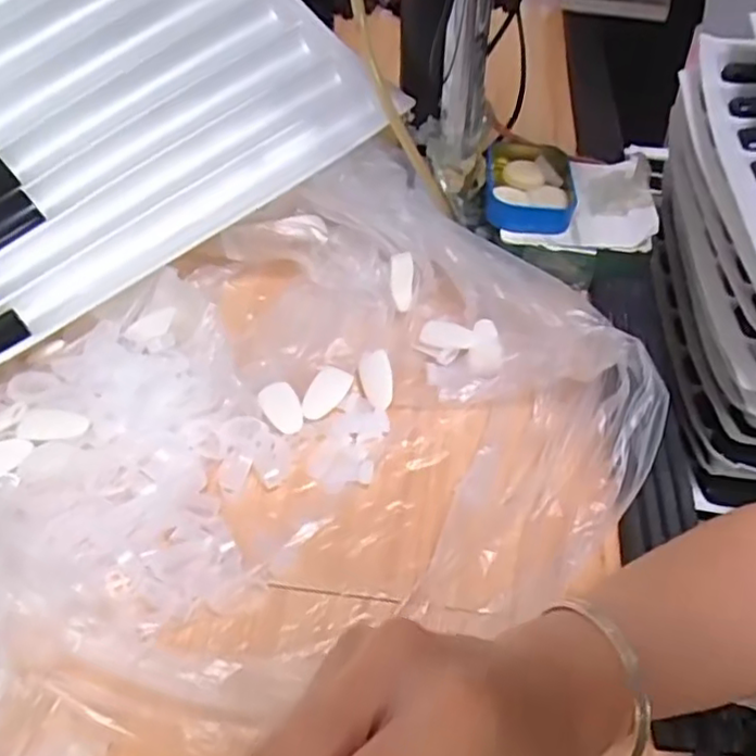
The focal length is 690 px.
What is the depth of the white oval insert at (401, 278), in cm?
50.8
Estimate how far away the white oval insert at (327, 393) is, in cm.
46.7
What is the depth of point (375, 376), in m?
0.464
